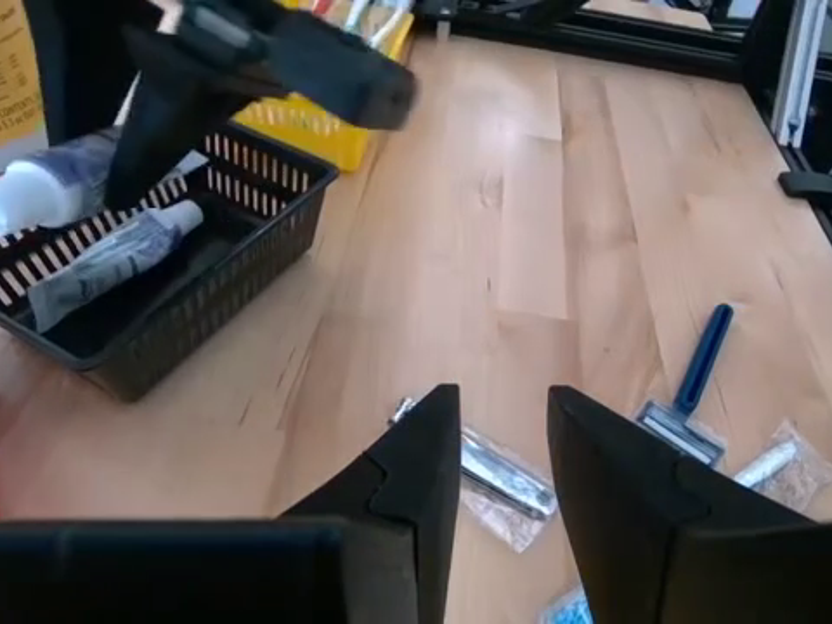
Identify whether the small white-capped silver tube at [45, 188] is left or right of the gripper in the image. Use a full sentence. The small white-capped silver tube at [45, 188] lies to the gripper's left.
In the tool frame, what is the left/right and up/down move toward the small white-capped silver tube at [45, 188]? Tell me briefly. Move the gripper 13.5 centimeters left and 3.5 centimeters up.
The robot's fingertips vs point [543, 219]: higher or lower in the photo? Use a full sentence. In the photo, the robot's fingertips appear lower than point [543, 219].
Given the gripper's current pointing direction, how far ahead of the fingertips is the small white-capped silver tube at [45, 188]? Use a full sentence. The fingertips would draw even with the small white-capped silver tube at [45, 188] after a forward move of 7.6 centimeters.
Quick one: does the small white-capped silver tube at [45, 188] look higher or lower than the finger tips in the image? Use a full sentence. The small white-capped silver tube at [45, 188] is higher in the image.
